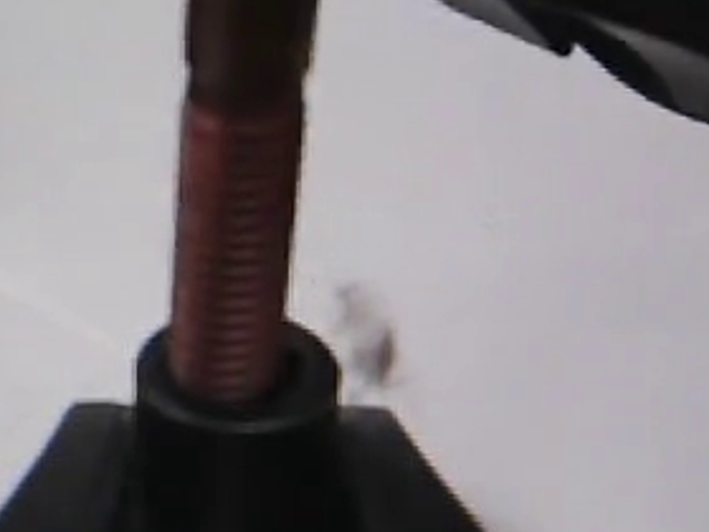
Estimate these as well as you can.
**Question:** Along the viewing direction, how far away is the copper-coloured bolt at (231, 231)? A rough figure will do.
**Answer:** 10 cm

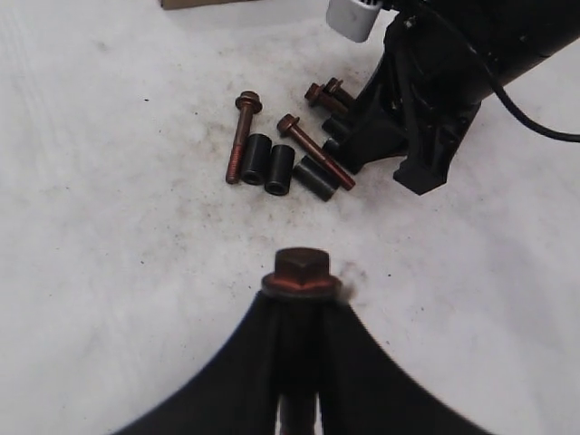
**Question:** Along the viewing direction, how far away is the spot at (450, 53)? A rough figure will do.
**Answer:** 24 cm

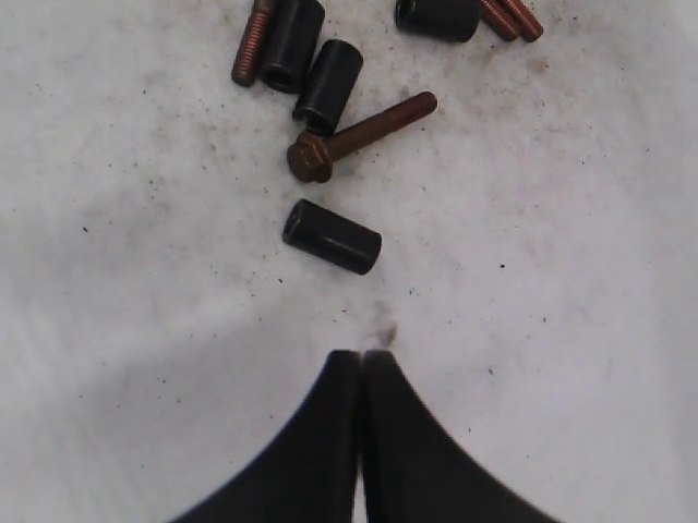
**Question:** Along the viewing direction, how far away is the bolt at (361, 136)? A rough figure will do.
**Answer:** 21 cm

